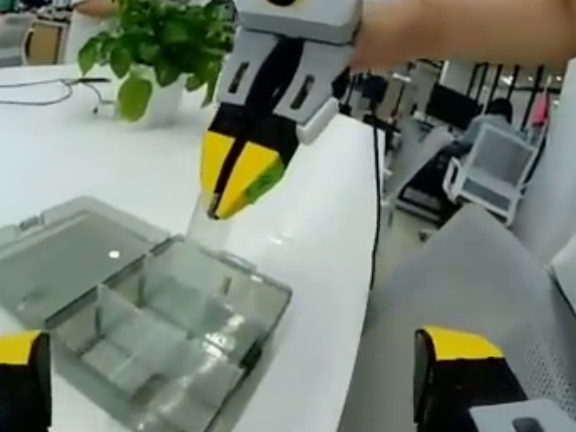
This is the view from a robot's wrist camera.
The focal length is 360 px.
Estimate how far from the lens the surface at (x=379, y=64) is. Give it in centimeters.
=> It's about 25 cm away.
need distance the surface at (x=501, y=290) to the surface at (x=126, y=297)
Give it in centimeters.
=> Roughly 31 cm in a straight line.
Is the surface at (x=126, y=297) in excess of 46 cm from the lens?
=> No.
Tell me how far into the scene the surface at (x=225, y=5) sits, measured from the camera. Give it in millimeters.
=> Close to 669 mm.
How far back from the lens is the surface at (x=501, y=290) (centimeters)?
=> I'd say 26 cm.
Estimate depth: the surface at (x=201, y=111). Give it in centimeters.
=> 96 cm, roughly.
